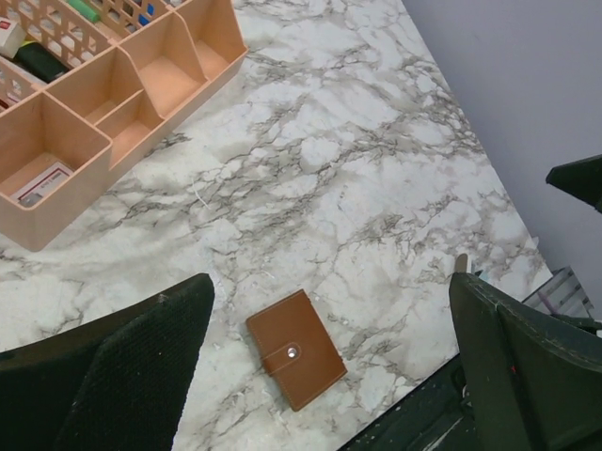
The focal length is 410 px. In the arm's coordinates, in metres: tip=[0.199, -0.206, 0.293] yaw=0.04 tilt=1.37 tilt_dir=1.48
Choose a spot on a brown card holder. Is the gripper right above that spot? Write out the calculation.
Brown card holder: at (301, 361)
Where the gripper would land: (174, 371)
Error right in the image ~ 0.119 m
Error up in the image ~ 0.016 m
Image right, in the arm's axes = (cos(yaw), sin(yaw)) = (cos(0.04), sin(0.04)) = (0.999, 0.040)
Image up, in the arm's axes = (-sin(yaw), cos(yaw)) = (-0.040, 0.999)
Move = error right * image right + error up * image up = 0.119 * (0.999, 0.040) + 0.016 * (-0.040, 0.999) = (0.118, 0.021) m
New position = tip + move = (0.199, -0.206) + (0.118, 0.021) = (0.317, -0.185) m
Distance to move = sqrt(0.118**2 + 0.021**2) = 0.120 m
Lined up (within 0.02 m)? 0.120 >= 0.02, so no
